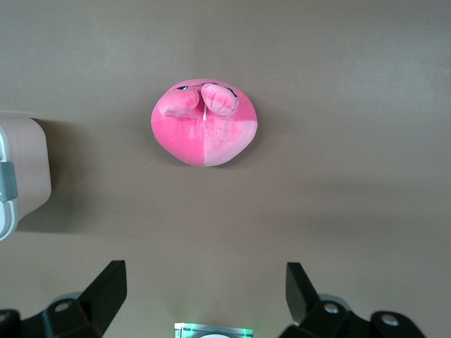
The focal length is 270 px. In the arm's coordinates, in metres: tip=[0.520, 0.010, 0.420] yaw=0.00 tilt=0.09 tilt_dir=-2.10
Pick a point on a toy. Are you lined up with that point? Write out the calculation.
Toy: at (204, 119)
Spot straight below the gripper: (229, 159)
Error right in the image ≈ -0.032 m
Error up in the image ≈ 0.086 m
Image right, in the arm's axes = (cos(yaw), sin(yaw)) = (cos(0.00), sin(0.00)) = (1.000, 0.000)
Image up, in the arm's axes = (-sin(yaw), cos(yaw)) = (0.000, 1.000)
Move = error right × image right + error up × image up = -0.032 × (1.000, 0.000) + 0.086 × (0.000, 1.000) = (-0.032, 0.086) m
Target = tip + move = (0.520, 0.010) + (-0.032, 0.086) = (0.488, 0.096) m
Distance to move = √((-0.032)² + 0.086²) = 0.092 m
Lined up (within 0.02 m)? 0.092 ≥ 0.02, so no
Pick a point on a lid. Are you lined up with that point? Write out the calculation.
Lid: at (8, 184)
Spot straight below the gripper: (229, 159)
Error right in the image ≈ -0.354 m
Error up in the image ≈ -0.015 m
Image right, in the arm's axes = (cos(yaw), sin(yaw)) = (cos(0.00), sin(0.00)) = (1.000, 0.000)
Image up, in the arm's axes = (-sin(yaw), cos(yaw)) = (0.000, 1.000)
Move = error right × image right + error up × image up = -0.354 × (1.000, 0.000) + (-0.015) × (0.000, 1.000) = (-0.354, -0.015) m
Target = tip + move = (0.520, 0.010) + (-0.354, -0.015) = (0.166, -0.005) m
Distance to move = √((-0.354)² + (-0.015)²) = 0.354 m
Lined up (within 0.02 m)? 0.354 ≥ 0.02, so no
